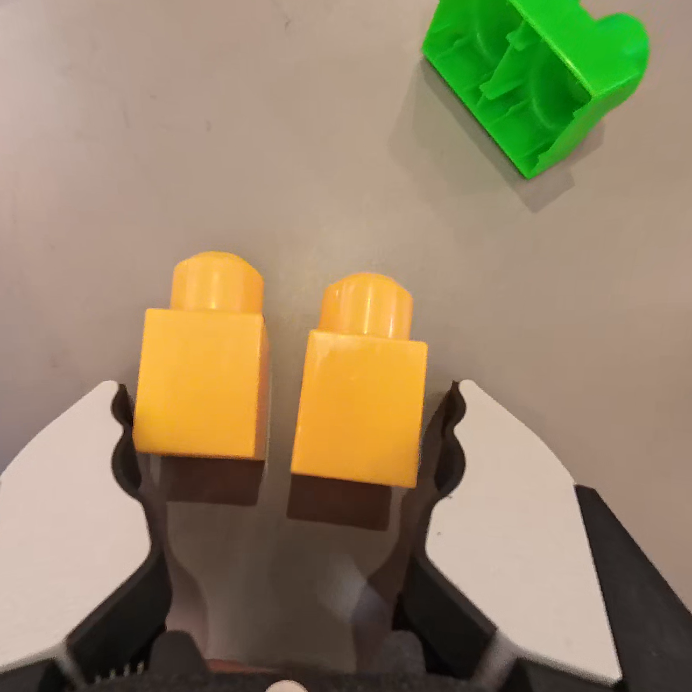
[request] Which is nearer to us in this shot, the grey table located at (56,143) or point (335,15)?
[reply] The grey table located at (56,143)
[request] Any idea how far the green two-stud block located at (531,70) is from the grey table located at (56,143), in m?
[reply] 0.167 meters
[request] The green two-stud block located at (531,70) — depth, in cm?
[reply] 16.9 centimeters
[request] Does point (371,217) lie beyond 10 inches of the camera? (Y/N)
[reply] N
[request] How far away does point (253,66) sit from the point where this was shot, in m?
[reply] 0.176 meters
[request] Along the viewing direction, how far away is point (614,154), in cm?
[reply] 17.8 centimeters
